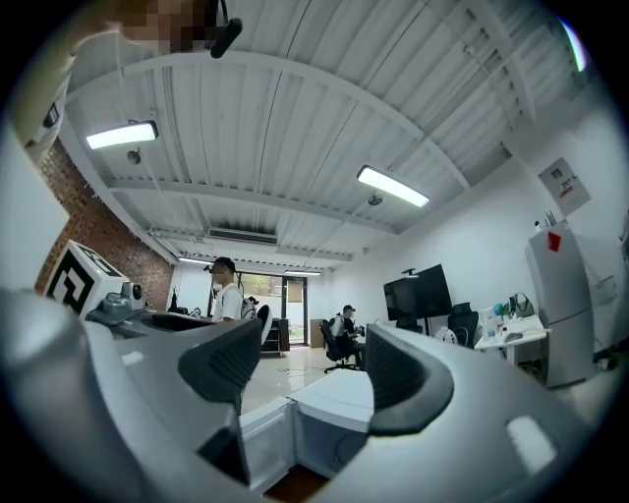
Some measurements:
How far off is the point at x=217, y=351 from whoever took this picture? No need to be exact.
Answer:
In this image, the depth of the point at x=217, y=351 is roughly 0.05 m.
